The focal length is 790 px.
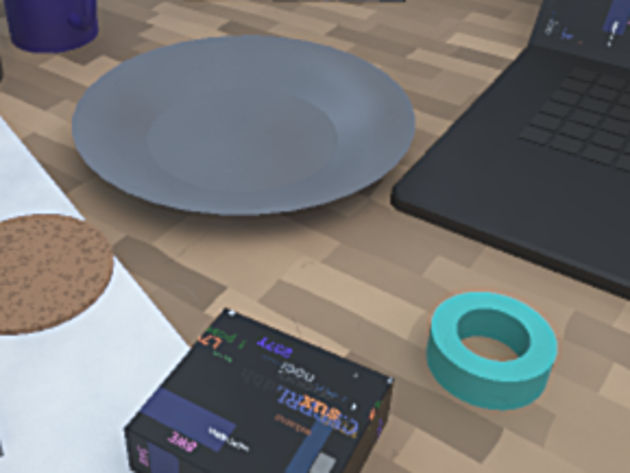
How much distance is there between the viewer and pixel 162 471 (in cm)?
31.2

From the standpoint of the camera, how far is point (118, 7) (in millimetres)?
677

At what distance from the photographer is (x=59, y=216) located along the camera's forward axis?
17.40 inches

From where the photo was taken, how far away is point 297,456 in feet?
0.99

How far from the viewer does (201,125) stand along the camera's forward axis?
0.52m

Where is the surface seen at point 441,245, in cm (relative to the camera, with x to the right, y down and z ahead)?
(6.8, 0.4, 44.7)

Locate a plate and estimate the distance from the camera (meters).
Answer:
[243, 125], 0.526 meters

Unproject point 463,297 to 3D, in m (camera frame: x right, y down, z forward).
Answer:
(0.069, 0.028, 0.389)

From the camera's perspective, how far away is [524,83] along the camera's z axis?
0.57 metres

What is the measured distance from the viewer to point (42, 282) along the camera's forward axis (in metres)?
0.40

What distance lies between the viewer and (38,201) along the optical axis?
18.04 inches
